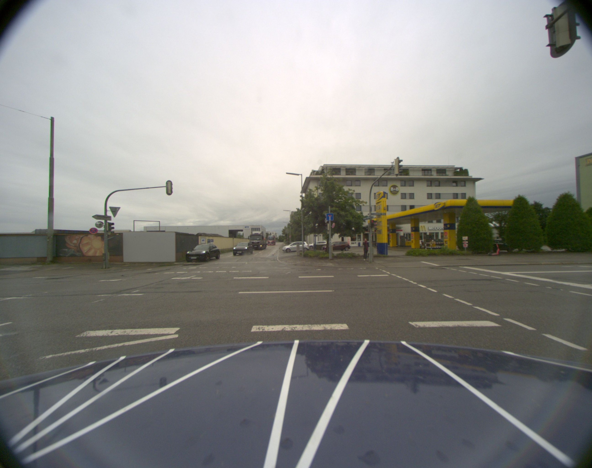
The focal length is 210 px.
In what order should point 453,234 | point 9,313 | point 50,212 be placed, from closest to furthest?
point 9,313 → point 50,212 → point 453,234

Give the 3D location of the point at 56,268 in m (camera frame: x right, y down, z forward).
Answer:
(-16.75, 2.26, 14.48)

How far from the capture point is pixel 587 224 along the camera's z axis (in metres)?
19.4

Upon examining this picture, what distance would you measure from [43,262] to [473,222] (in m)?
36.2

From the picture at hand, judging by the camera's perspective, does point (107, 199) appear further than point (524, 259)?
No

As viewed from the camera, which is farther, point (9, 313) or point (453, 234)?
point (453, 234)

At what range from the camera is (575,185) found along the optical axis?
160 ft

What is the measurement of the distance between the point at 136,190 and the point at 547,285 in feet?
72.1

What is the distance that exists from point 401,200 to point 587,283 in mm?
40867

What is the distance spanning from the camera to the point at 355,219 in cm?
1783

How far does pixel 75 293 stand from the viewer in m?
7.69

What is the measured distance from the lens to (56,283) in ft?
32.5

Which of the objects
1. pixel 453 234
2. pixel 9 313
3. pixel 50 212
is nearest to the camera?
pixel 9 313

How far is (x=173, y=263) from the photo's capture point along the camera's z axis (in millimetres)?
18541

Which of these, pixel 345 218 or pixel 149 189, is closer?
pixel 149 189

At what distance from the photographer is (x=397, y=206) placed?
45.8 m

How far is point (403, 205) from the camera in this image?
1811 inches

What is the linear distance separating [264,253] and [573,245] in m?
32.6

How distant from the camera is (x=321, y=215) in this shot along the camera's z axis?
2043cm

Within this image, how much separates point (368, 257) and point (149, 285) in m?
14.0

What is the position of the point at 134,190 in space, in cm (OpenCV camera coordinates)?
(-1128, -316, 1439)

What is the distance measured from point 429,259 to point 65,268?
27278mm

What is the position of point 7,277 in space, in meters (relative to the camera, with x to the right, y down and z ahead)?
(-16.26, 2.34, 11.69)
